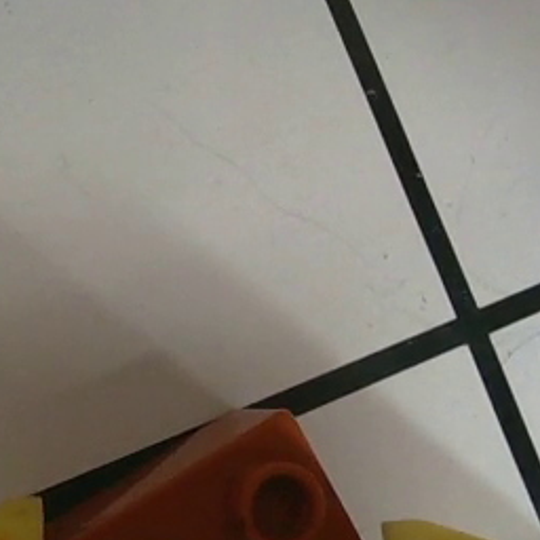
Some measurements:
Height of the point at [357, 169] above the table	0.0 cm
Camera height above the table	11.1 cm
